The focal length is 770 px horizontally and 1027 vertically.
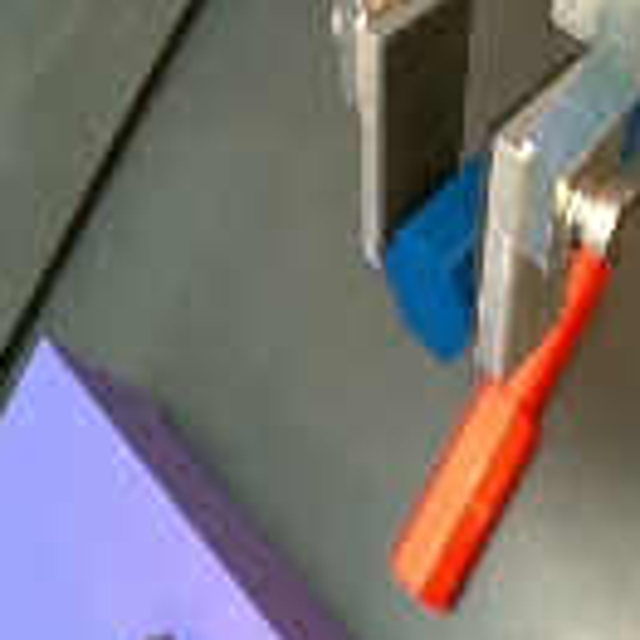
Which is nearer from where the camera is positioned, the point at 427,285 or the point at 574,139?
the point at 574,139

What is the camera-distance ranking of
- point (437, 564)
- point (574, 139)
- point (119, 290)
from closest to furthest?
point (574, 139) → point (437, 564) → point (119, 290)

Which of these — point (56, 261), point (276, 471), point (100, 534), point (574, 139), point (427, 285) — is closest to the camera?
point (574, 139)

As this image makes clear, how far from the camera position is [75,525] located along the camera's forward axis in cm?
25.9

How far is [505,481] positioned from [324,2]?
0.597 feet

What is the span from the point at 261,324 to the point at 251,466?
1.71 inches

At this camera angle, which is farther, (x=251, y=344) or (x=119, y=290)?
(x=119, y=290)

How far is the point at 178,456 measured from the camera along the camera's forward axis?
0.289 metres

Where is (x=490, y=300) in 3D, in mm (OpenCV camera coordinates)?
(29, -2, 130)

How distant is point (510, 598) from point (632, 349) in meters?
0.073

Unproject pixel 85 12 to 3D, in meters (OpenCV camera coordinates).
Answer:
(-0.101, -0.100, 0.361)

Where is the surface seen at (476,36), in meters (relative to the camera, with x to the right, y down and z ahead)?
(0.061, -0.081, 0.300)

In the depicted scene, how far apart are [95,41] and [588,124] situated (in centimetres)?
29.8

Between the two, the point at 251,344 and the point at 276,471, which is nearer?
the point at 276,471

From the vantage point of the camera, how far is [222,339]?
1.050 feet

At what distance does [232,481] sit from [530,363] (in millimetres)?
124

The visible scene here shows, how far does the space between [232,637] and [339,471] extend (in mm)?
72

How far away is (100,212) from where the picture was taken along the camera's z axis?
1.225ft

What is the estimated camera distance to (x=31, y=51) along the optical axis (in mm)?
359

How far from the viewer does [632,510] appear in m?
0.226

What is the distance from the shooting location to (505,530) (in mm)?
244

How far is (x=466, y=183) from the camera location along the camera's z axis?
0.157 meters

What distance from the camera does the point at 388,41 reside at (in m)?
0.136
